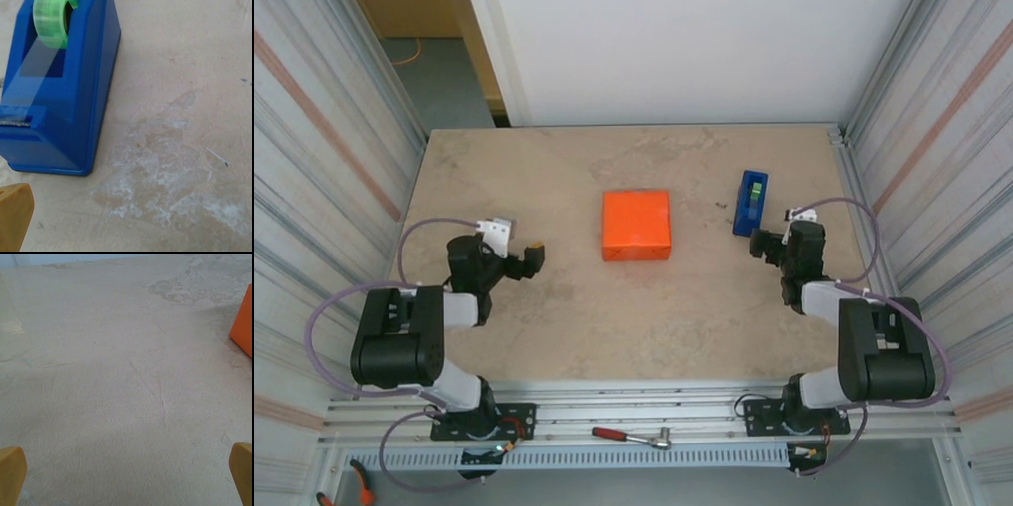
My fingers vs the tape dispenser @ (54,91): how far apart, left to right?
Answer: left by 6 cm
Depth of the tape dispenser @ (54,91) from the viewer?
Answer: 14 cm
How far up or down in the gripper frame must the TCP shift to be aligned with the tape dispenser @ (54,91)?
Answer: up by 2 cm
